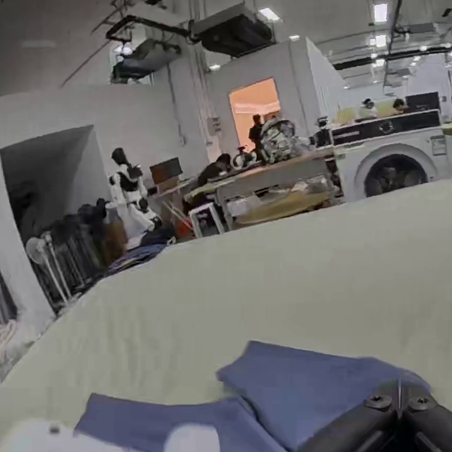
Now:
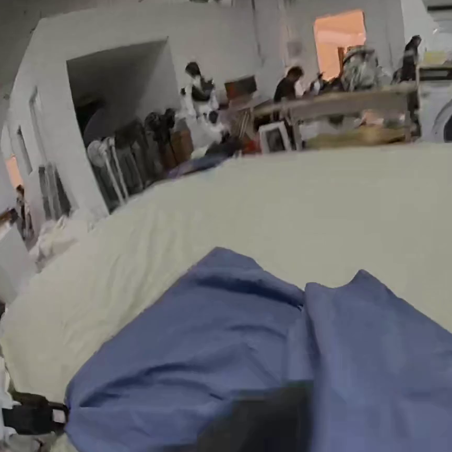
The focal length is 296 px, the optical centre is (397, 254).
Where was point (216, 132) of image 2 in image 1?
[148, 220]
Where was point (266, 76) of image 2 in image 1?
[189, 155]
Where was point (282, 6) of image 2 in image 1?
[198, 82]
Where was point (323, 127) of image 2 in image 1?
[250, 201]
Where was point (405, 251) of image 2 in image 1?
[340, 301]
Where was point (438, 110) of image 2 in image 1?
[355, 168]
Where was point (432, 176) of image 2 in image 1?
[355, 231]
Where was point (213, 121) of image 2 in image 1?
[143, 209]
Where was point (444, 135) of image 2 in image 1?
[365, 191]
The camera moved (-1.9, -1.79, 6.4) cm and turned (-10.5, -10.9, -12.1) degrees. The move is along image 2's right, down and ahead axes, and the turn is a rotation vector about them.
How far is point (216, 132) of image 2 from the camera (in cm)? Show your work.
Same point in image 1: (148, 220)
Lens distortion: too large to triangulate
Depth ≈ 322.6 cm
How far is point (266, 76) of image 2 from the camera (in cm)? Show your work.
Same point in image 1: (189, 155)
Lens distortion: too large to triangulate
Depth ≈ 509.6 cm
